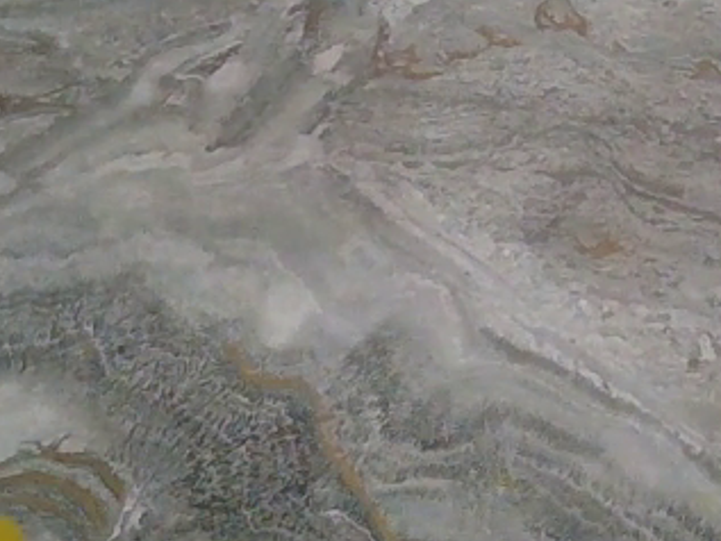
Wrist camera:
The point at <299, 319> appears at a camera distance of 7.0 inches.
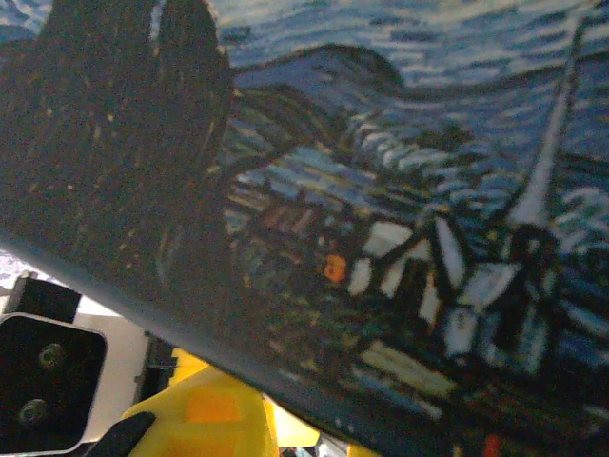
The point at <136, 441> appears at a camera distance of 2.3 inches.
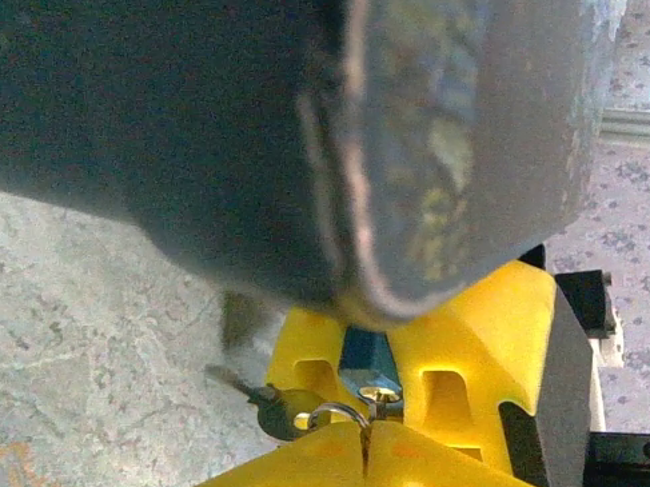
The point at <280, 400> appears at a camera distance of 4.2 inches.
